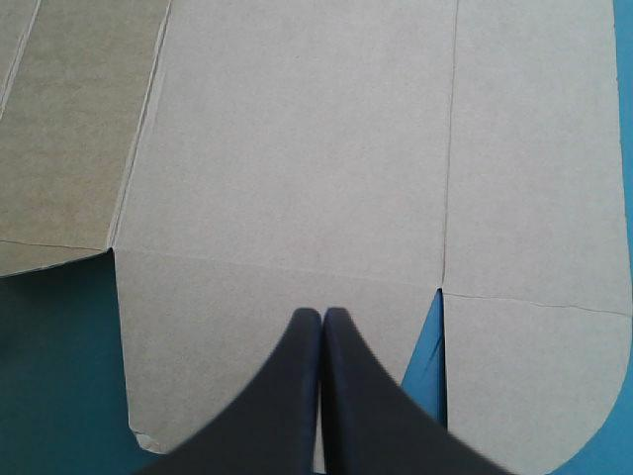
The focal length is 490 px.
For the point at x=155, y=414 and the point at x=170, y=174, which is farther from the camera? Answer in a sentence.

In terms of distance to the camera, between the point at x=155, y=414 and the point at x=170, y=174 the larger belongs to the point at x=170, y=174.

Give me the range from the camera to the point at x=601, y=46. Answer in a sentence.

From the lens, the point at x=601, y=46 is about 310 mm away.

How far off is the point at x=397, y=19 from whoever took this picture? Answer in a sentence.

Seen from the camera, the point at x=397, y=19 lies at a depth of 321 mm.

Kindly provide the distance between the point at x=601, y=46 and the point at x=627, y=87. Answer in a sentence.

The point at x=601, y=46 and the point at x=627, y=87 are 32 mm apart.

